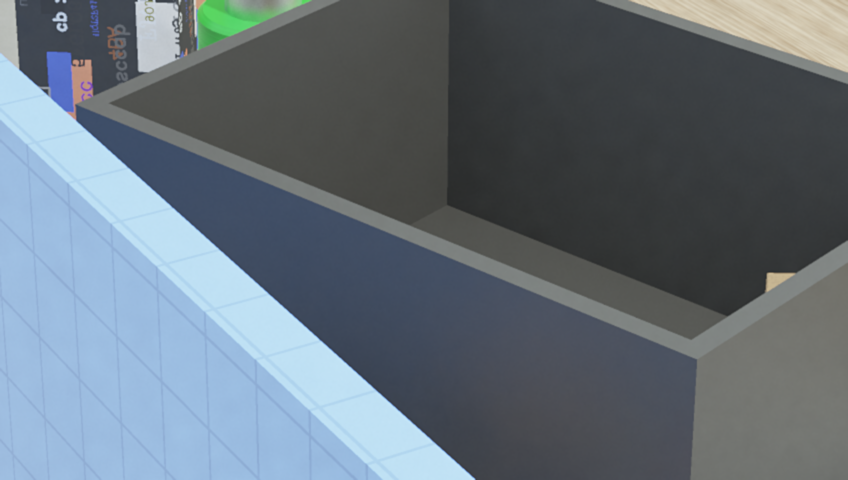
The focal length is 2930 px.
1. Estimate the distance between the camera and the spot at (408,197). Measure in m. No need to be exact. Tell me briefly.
Close to 1.8 meters.
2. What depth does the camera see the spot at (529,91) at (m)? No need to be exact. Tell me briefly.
Estimated at 1.7 meters.
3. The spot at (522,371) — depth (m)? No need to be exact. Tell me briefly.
About 1.4 meters.
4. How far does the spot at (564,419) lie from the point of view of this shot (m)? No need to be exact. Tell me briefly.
1.4 meters or so.
